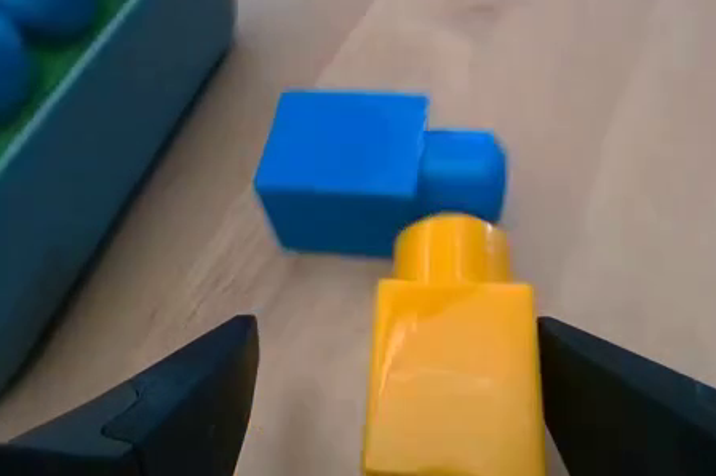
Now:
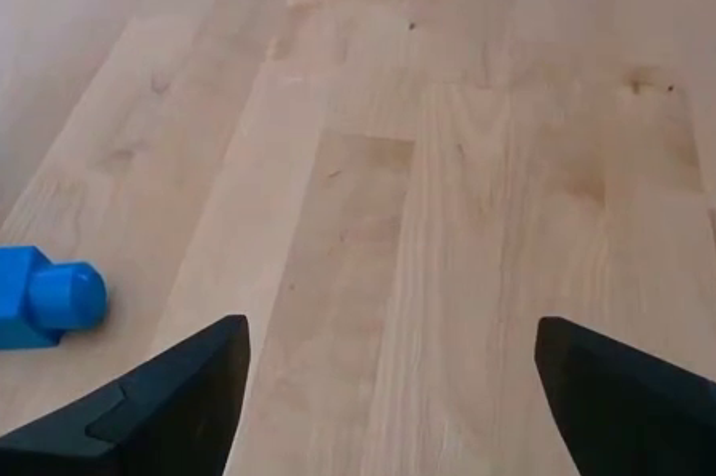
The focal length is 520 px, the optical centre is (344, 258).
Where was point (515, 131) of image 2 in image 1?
out of view
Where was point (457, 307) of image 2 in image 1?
out of view
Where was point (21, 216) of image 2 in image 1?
[342, 77]
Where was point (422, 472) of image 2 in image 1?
out of view
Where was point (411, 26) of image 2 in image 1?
out of view
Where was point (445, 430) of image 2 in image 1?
out of view
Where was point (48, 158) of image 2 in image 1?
[375, 7]
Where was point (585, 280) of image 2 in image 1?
out of view
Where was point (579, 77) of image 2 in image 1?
out of view
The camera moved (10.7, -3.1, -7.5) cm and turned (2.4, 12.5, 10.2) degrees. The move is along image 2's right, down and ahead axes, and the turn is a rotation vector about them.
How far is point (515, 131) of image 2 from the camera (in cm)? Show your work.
In image 1: out of view, so can't triangulate
Depth by eye ≈ 26.7 cm
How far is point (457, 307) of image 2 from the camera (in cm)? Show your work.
In image 1: out of view, so can't triangulate
Depth by eye ≈ 21.8 cm
